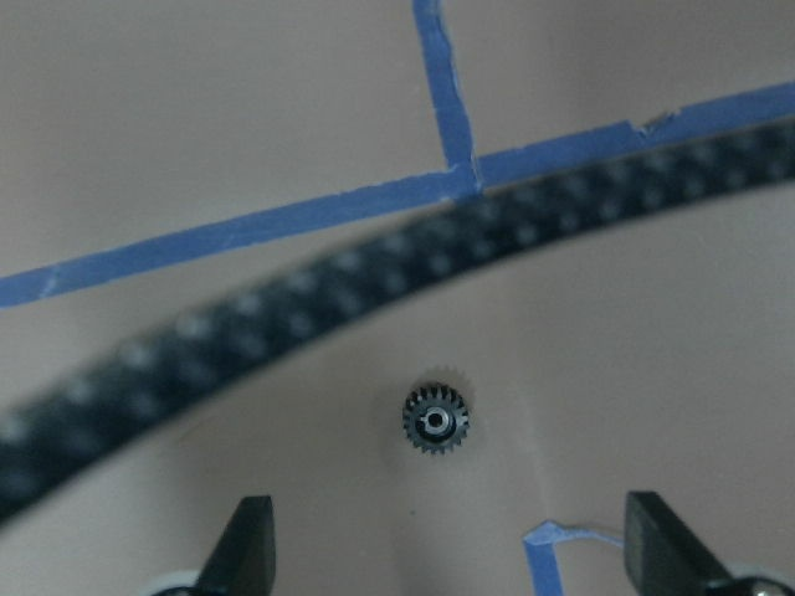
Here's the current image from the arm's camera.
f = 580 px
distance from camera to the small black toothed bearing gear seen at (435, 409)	19 cm
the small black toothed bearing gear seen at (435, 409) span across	2 cm
